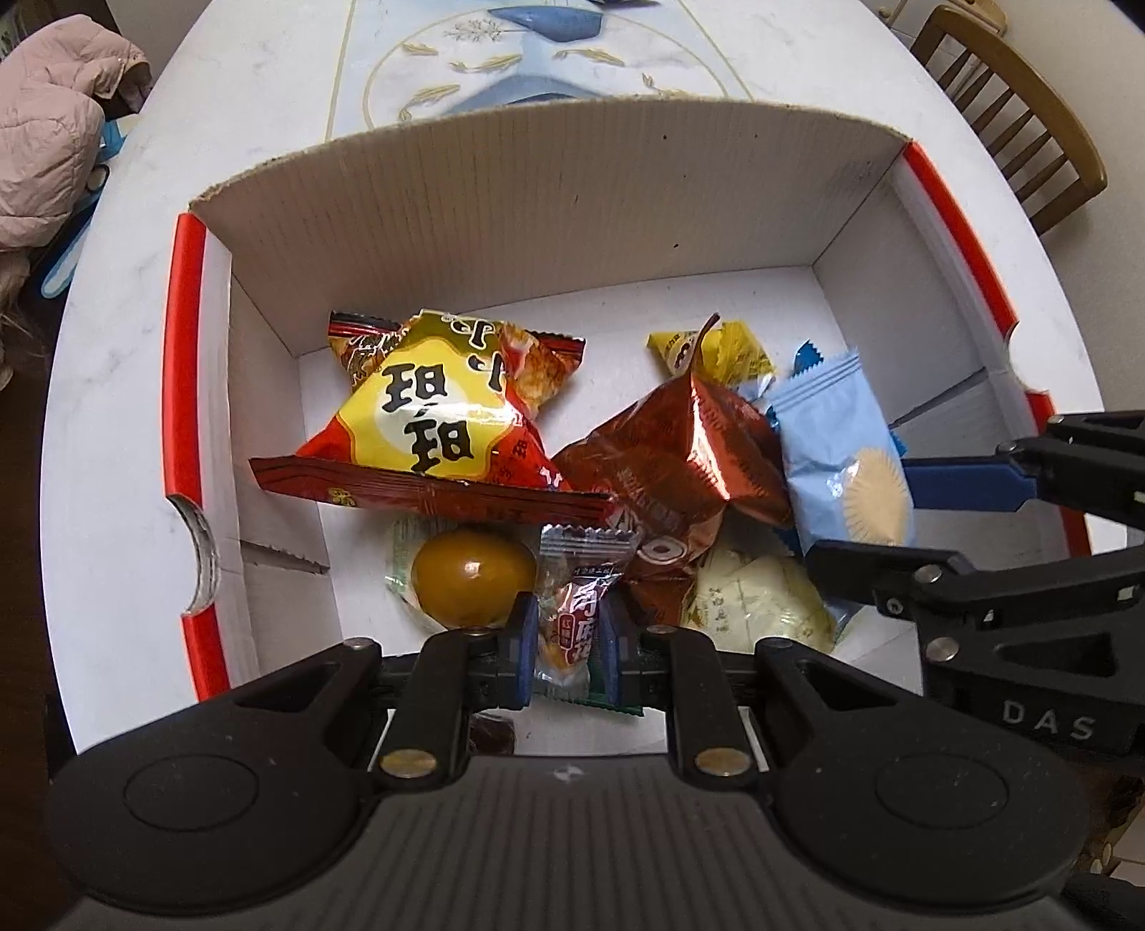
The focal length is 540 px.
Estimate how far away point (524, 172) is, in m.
0.16
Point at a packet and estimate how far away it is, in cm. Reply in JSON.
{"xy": [582, 563], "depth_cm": 15.6}
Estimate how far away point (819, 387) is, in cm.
15.6
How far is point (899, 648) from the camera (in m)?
0.22
